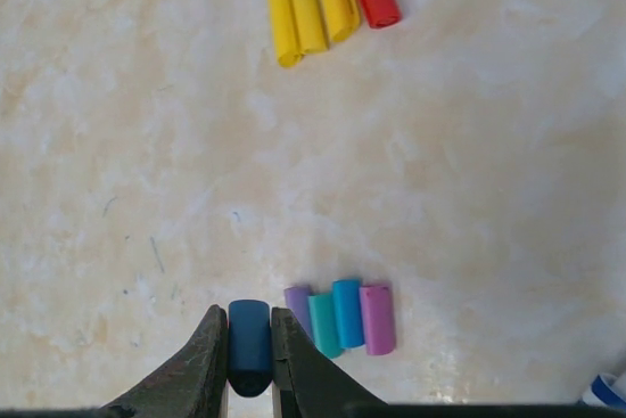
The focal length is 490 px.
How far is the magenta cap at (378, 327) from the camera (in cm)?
21.3
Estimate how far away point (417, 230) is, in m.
0.211
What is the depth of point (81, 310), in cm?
34.7
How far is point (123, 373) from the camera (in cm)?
32.4
